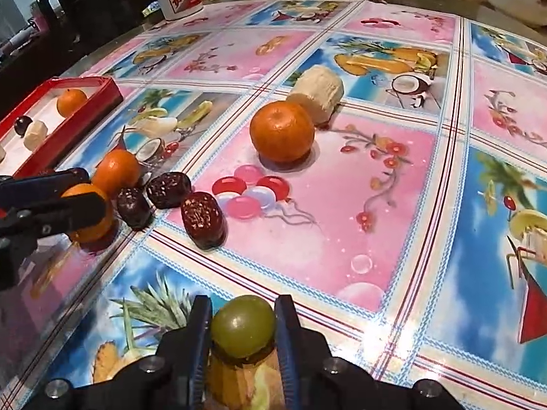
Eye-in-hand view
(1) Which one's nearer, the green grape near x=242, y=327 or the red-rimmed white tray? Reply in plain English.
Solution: The green grape is in front.
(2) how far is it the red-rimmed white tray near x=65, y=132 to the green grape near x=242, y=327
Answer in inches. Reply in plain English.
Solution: About 10.0 inches.
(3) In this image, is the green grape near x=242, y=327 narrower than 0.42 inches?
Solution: No.
